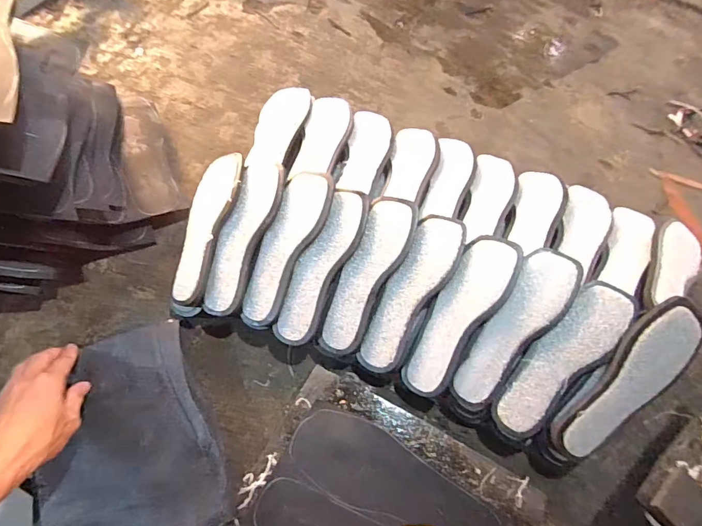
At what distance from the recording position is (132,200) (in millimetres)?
656

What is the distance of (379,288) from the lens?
22.98 inches

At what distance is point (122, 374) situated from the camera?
514mm

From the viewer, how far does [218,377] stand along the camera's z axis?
1.919 ft

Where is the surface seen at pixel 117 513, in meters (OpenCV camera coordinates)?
(-0.276, 0.296, 0.454)

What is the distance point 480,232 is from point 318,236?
0.239 m

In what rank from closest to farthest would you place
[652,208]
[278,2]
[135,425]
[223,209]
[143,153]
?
1. [135,425]
2. [223,209]
3. [143,153]
4. [652,208]
5. [278,2]

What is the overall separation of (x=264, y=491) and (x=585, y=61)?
1.045 metres

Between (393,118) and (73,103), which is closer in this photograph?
(73,103)

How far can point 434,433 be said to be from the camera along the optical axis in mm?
517

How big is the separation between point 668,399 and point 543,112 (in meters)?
0.570

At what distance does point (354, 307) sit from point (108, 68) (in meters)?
0.720

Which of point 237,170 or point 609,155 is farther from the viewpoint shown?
point 609,155

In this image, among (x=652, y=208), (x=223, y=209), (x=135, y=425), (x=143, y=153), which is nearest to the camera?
(x=135, y=425)

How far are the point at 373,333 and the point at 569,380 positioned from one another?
258 mm

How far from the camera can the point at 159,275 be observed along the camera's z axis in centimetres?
64.1

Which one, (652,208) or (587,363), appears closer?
(587,363)

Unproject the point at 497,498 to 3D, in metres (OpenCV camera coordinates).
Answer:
(0.180, 0.292, 0.497)

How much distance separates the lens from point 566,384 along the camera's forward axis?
528mm

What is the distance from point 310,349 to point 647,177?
0.729 m

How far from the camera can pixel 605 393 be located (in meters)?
0.523

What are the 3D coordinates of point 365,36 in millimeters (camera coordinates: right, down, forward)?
(30, -493, 912)

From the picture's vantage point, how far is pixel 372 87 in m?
0.856
